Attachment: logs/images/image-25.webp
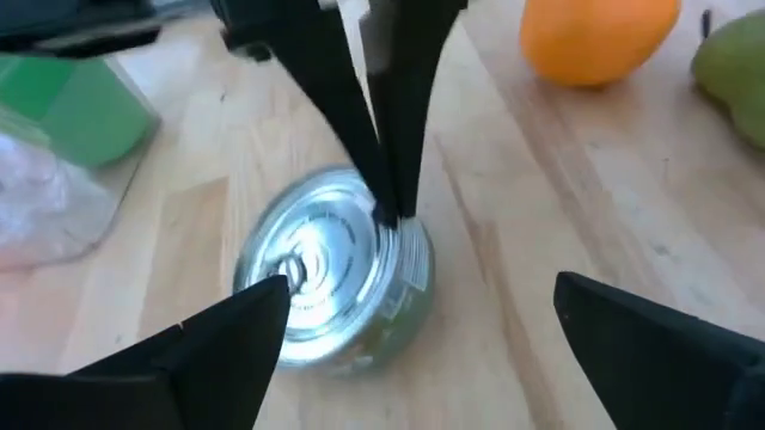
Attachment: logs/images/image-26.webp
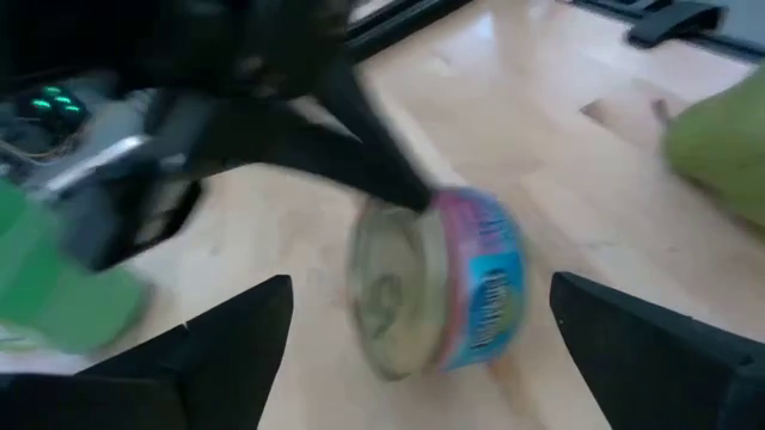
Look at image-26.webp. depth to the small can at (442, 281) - 0.128 metres
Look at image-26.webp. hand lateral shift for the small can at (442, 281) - 0.009 metres right
